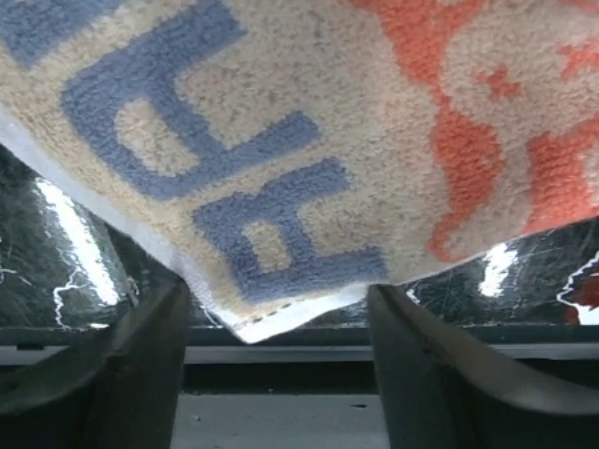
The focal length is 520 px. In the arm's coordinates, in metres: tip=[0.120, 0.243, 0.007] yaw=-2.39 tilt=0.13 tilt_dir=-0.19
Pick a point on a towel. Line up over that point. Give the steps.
Towel: pixel (319, 99)
Spot straight below the gripper: (277, 293)
Offset right in the image ≈ 0.009 m
Offset up in the image ≈ 0.063 m
Image right, in the arm's axes = (cos(yaw), sin(yaw)) = (cos(-2.39), sin(-2.39)) = (-0.731, -0.683)
Image up, in the arm's axes = (-sin(yaw), cos(yaw)) = (0.683, -0.731)
Move = offset right · image right + offset up · image up = 0.009 · (-0.731, -0.683) + 0.063 · (0.683, -0.731) = (0.036, -0.052) m
Goal = tip + move = (0.120, 0.243) + (0.036, -0.052) = (0.156, 0.191) m
Length of the move = √(0.036² + (-0.052)²) = 0.063 m
Lined up already (within 0.02 m)? 0.063 ≥ 0.02, so no
